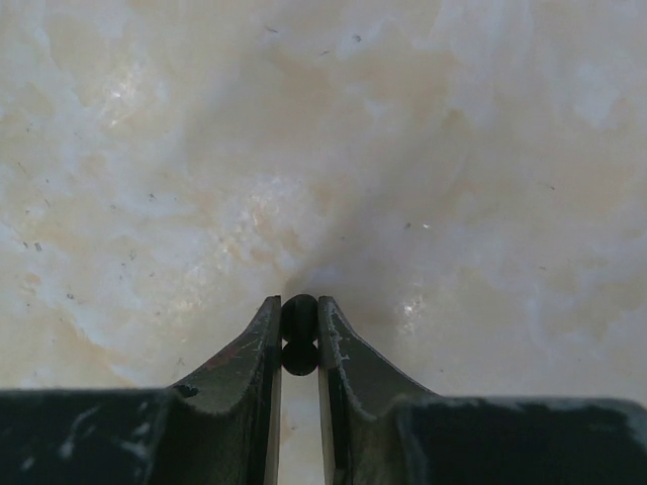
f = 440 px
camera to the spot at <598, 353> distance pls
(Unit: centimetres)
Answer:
16 cm
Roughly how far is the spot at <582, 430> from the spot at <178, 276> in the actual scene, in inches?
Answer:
6 in
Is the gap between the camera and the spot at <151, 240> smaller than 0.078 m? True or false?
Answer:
false
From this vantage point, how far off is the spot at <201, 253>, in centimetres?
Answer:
16 cm
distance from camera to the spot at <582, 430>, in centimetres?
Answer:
3 cm
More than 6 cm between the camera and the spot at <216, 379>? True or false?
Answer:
true
